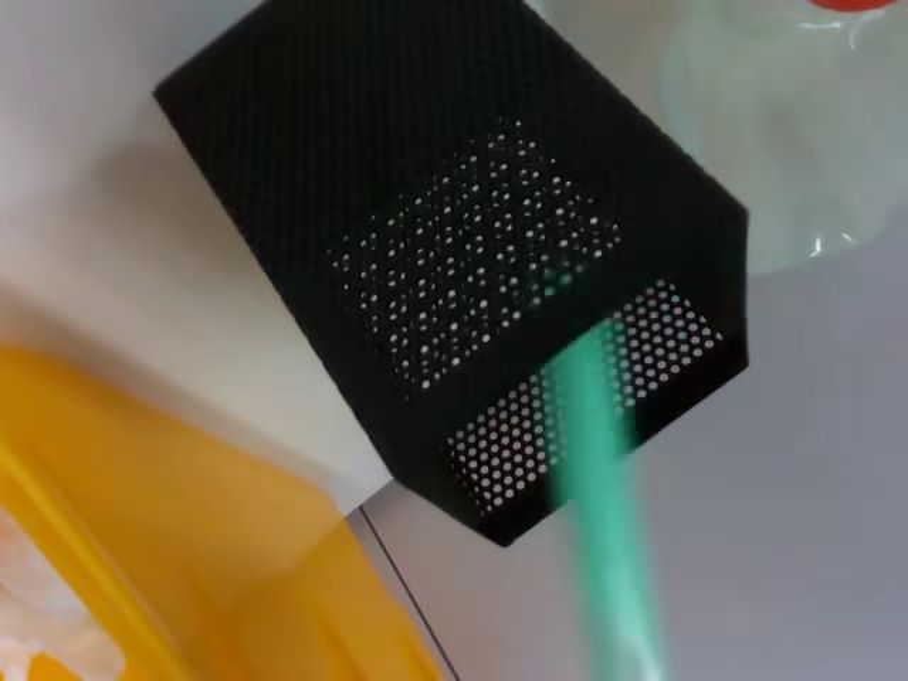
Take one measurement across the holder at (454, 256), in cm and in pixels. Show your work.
True span: about 7.0 cm
Edge pixels: (305, 334), (623, 96)
Span in pixels = sqrt((623 - 305)^2 + (334 - 96)^2) = 397 px
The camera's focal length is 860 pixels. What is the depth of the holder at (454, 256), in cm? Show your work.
Depth = focal length * true span / span in pixels = 860 * 7.0 / 397 = 15.2 cm
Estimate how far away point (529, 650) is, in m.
0.363
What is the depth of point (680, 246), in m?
0.138
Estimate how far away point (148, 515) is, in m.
0.194
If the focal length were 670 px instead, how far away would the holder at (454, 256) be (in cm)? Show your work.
Depth = focal length * true span / span in pixels = 670 * 7.0 / 397 = 11.8 cm
